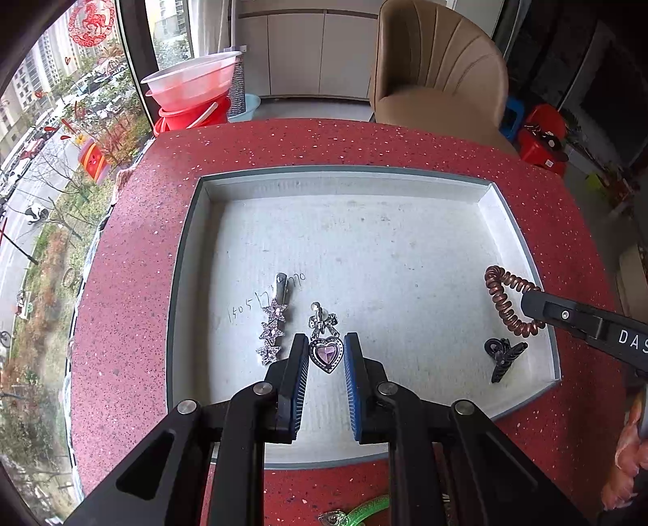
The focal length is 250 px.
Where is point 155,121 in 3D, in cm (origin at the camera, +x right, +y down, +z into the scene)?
(-78.3, -70.8, 77.0)

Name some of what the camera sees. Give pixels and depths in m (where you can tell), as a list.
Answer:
- heart pendant earring (326, 352): 0.124 m
- red speckled table (134, 251): 0.189 m
- beige chair (438, 68)
- star hair clip (273, 328): 0.160 m
- shallow white tray (357, 184): 0.215 m

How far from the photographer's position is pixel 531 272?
0.573 ft

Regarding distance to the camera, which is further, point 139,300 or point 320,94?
point 320,94

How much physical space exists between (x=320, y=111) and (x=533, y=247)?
4.577 ft

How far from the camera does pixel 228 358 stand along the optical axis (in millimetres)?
157

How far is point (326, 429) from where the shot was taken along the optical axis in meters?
0.142

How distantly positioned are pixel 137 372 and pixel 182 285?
0.284 ft

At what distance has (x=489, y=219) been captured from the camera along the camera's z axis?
22.7 centimetres

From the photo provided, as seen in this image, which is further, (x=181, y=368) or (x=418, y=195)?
(x=418, y=195)

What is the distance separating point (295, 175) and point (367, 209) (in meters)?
0.070

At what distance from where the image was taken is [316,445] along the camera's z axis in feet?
0.451

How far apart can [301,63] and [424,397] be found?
154.6cm

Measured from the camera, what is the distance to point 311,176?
0.202 m

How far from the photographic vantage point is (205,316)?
0.167 m

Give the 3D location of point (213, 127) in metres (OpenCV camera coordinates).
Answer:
(-0.159, -0.208, 0.279)

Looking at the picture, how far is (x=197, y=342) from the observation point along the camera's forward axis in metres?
0.158
